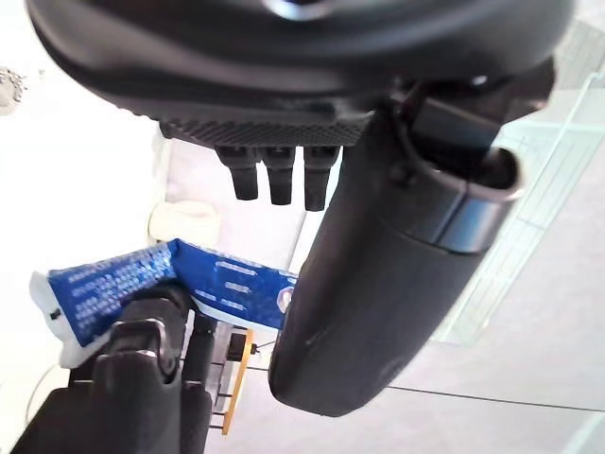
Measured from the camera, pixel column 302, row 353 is 76 millimeters away.
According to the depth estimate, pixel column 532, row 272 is 696 millimeters from the camera.
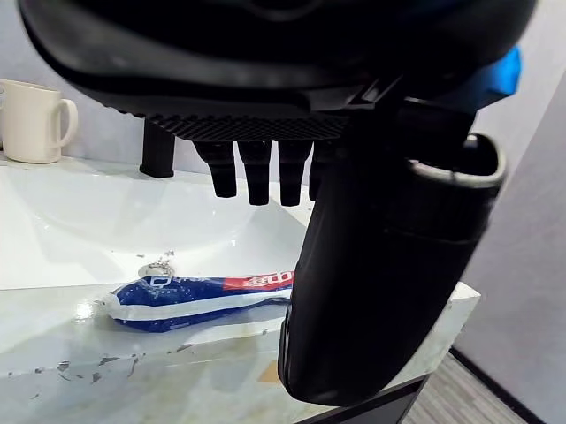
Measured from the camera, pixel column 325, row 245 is 58 millimeters away.
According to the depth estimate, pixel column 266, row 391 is 230 millimeters from the camera.
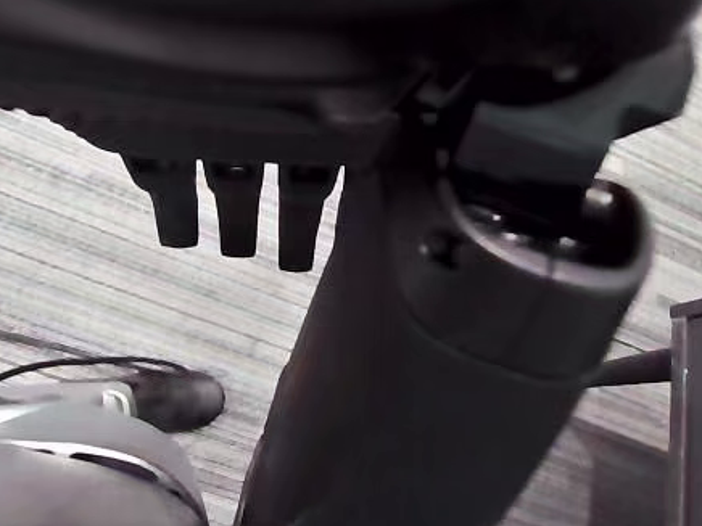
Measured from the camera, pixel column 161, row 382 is 572 millimeters away.
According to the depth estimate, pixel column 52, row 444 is 132 millimeters from the camera.
